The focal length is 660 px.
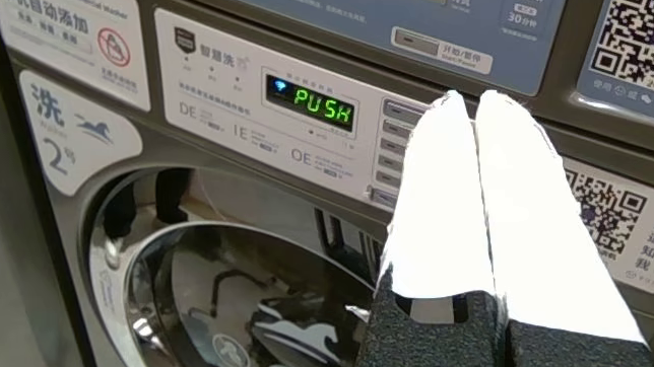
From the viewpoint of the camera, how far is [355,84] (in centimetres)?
43.5

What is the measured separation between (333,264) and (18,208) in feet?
1.57

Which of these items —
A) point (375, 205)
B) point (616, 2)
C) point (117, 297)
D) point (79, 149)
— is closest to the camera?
point (616, 2)

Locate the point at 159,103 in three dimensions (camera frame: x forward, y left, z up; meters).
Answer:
(0.551, 0.133, 0.065)

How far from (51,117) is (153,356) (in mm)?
339

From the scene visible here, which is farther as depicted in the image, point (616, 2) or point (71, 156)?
point (71, 156)

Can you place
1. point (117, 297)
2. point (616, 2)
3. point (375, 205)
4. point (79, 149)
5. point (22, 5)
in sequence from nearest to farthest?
point (616, 2)
point (375, 205)
point (22, 5)
point (79, 149)
point (117, 297)

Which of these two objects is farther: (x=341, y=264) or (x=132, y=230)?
(x=132, y=230)

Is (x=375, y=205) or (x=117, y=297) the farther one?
(x=117, y=297)

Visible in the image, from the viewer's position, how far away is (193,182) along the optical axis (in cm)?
60.4

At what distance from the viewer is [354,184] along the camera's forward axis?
0.49 metres

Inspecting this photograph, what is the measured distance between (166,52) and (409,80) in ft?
0.65

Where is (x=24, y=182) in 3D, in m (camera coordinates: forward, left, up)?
(0.841, 0.356, 0.003)

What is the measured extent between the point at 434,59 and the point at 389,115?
0.06 meters

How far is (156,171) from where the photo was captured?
0.62 meters

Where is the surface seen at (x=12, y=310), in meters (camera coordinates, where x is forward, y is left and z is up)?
(1.031, 0.448, -0.182)

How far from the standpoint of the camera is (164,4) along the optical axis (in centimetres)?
48.1

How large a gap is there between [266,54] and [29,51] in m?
0.26

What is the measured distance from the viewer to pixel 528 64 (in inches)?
14.42

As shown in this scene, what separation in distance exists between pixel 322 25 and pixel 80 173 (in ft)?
1.21

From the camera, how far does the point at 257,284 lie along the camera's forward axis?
668mm

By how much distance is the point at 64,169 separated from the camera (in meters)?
0.70

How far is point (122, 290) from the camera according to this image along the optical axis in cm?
78.6
